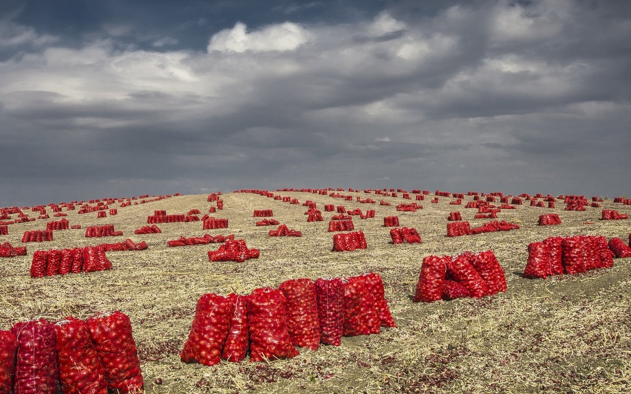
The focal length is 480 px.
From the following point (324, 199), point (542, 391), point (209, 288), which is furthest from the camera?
point (324, 199)

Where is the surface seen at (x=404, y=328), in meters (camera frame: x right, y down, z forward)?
(1.89, 2.83, 10.52)

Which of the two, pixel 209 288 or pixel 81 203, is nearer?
pixel 209 288

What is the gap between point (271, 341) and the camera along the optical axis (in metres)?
8.59

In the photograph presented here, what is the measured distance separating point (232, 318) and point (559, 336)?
21.1ft

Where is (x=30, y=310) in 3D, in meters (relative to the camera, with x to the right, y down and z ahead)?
(-7.65, 3.06, 12.27)

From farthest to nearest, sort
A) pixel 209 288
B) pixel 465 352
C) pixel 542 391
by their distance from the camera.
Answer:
pixel 209 288, pixel 465 352, pixel 542 391

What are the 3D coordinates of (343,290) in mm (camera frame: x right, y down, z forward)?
(537, 1900, 9779)

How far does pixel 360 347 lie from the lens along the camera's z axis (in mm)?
9326

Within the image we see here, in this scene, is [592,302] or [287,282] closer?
[287,282]

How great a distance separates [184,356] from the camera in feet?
27.9

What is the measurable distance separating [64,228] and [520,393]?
3925 centimetres

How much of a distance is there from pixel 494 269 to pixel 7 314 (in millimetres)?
12893

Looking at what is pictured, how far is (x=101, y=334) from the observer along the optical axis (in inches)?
276

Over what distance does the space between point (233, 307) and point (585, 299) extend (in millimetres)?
8762

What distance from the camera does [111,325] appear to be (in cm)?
708

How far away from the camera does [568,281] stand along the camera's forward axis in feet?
46.4

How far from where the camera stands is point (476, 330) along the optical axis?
10360 mm

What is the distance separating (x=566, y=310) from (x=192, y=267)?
1234 centimetres

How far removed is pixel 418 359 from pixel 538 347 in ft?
7.83

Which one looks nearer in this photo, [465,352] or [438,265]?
[465,352]

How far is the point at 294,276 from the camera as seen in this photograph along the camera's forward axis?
15731mm

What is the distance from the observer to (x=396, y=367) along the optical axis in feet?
27.6
